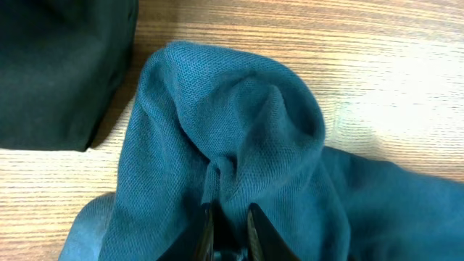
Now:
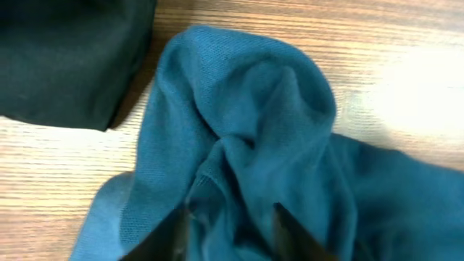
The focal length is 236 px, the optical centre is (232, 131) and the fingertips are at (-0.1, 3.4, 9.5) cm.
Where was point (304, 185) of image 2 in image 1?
[293, 207]
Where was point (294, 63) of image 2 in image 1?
[280, 81]
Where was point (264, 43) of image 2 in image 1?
[249, 60]
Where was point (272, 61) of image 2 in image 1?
[257, 79]
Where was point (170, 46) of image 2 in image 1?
[150, 63]
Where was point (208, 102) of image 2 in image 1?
[192, 122]
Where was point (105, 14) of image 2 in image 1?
[77, 32]
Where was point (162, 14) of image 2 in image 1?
[144, 27]
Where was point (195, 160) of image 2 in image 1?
[179, 183]
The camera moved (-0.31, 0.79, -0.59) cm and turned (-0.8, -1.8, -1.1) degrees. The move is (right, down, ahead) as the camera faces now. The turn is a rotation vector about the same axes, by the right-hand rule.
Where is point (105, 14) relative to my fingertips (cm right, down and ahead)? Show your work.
Match in image 1: (77, 32)
Lens distortion: small
With the camera's turn undone = (77, 32) rotated by (0.8, 1.8, 1.1) degrees = (88, 27)
Parallax in x = 88 - 105 = -17 px
Pixels from centre = 88 - 232 = -144 px
Depth = (focal length * move right - pixels from centre * move ahead) / parallax = (236 * (-0.31) - (-144) * (-0.59)) / (-17) = (-73.16 - 84.96) / (-17) = -158.12 / (-17) = 9.3 cm
Right of the camera = (x - centre x) * depth / focal length = (105 - 232) * 9.3 / 236 = -5.0 cm
Down from the camera = (y - centre y) * depth / focal length = (14 - 131) * 9.3 / 236 = -4.6 cm
From the fingertips = (right, down, depth) - fingertips = (-5.0, -4.6, 9.3) - (-0.1, 3.4, 9.5) = (-4.9, -8.0, -0.2) cm
Is that point where the fingertips would close? no
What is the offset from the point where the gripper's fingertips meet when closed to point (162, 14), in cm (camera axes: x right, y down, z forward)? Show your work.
Match in image 1: (144, 27)
Lens distortion: small
With the camera's turn undone = (144, 27) rotated by (0.8, 1.8, 1.1) degrees = (154, 23)
Parallax in y = 23 - 14 = 9 px, too small to triangulate
Estimated depth: about 13.9 cm
Right of the camera = (x - centre x) * depth / focal length = (162 - 232) * 13.9 / 236 = -4.1 cm
Down from the camera = (y - centre y) * depth / focal length = (14 - 131) * 13.9 / 236 = -6.9 cm
From the fingertips = (right, down, depth) - fingertips = (-4.1, -6.9, 13.9) - (-0.1, 3.4, 9.5) = (-4.0, -10.3, 4.4) cm
Is that point where the fingertips would close? no
